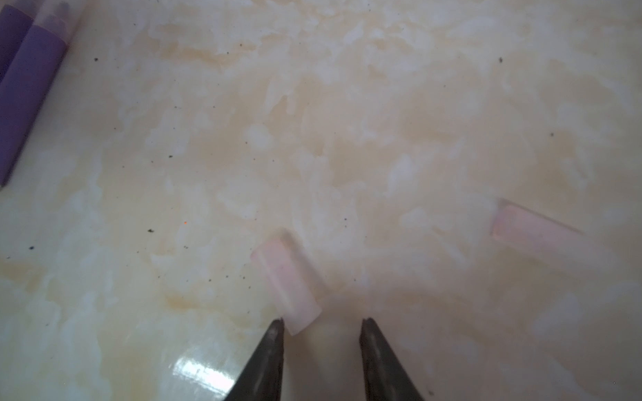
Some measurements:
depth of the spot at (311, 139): 12.3 cm.
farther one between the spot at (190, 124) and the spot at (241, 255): The spot at (190, 124).
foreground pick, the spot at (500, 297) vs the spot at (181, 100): The spot at (500, 297).
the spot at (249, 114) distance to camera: 13.0 cm.
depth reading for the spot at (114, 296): 11.3 cm.
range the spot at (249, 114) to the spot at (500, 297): 14.7 cm.
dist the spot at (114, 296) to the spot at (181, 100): 10.3 cm.
